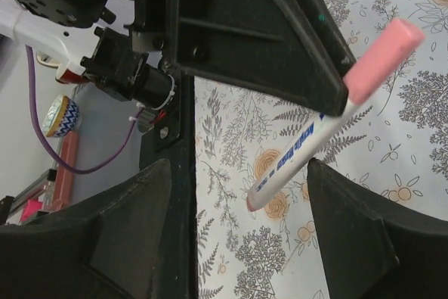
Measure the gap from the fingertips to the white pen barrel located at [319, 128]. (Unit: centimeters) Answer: Approximately 4.7 centimeters
